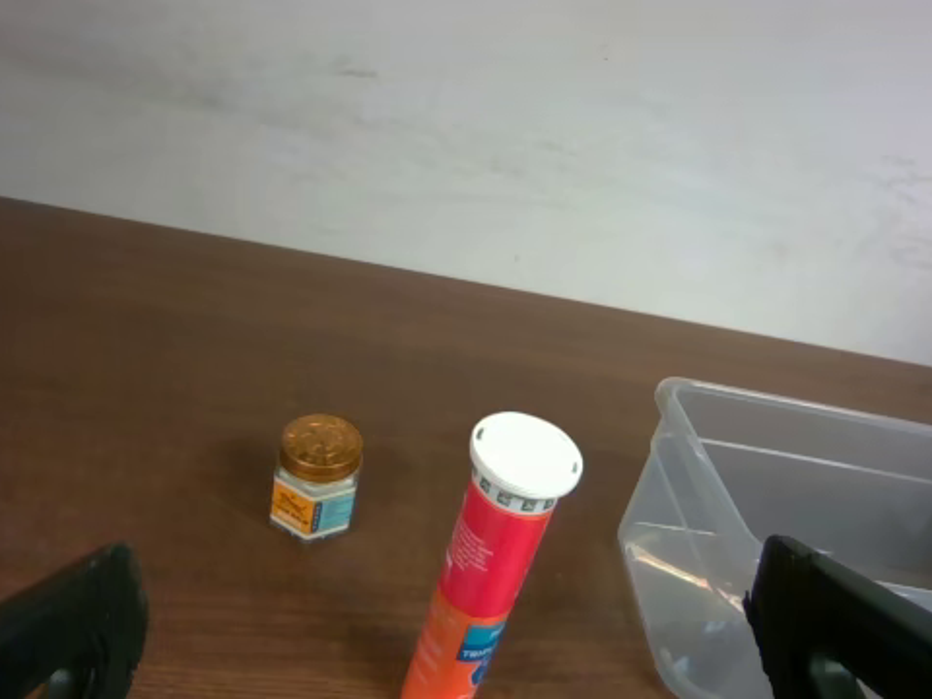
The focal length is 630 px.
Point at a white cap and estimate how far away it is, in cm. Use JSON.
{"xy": [527, 457], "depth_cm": 18.1}
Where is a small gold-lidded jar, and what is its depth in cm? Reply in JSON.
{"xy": [321, 437], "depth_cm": 30.2}
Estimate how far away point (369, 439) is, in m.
0.395
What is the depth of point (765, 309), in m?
0.684
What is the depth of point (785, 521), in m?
0.371
